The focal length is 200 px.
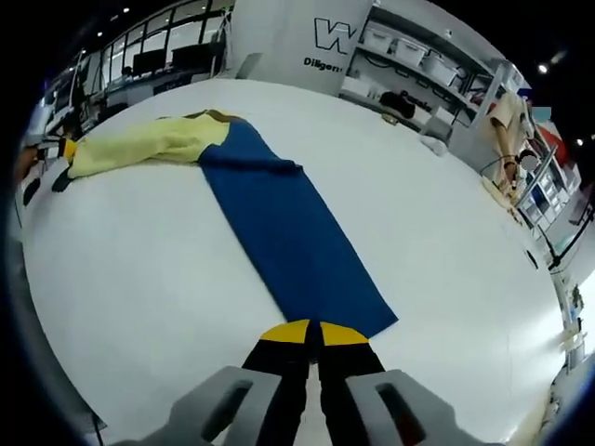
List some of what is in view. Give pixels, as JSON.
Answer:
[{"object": "person", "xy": [507, 116]}]

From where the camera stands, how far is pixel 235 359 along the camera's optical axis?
10.9 cm

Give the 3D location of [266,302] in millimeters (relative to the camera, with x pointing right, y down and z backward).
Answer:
(-34, 55, -144)

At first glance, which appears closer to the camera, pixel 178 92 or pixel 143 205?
pixel 143 205

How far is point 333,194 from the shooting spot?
0.824 feet

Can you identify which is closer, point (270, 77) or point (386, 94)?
point (386, 94)

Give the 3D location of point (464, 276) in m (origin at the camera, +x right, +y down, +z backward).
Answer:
(0.229, 0.065, -0.219)

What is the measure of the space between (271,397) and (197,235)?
159 mm

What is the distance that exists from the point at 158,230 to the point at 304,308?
0.159 metres

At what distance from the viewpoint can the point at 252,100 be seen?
48.0 cm

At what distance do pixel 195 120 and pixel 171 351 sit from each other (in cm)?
35.8

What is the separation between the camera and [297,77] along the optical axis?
195.1 cm

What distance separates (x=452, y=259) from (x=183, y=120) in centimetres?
52.5

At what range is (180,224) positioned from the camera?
0.166m

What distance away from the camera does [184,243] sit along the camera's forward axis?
0.155m

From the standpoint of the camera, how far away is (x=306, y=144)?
33.2cm

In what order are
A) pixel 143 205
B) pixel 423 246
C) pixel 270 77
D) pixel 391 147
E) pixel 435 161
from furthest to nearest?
pixel 270 77 > pixel 435 161 > pixel 391 147 > pixel 423 246 > pixel 143 205

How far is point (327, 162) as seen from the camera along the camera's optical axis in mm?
305
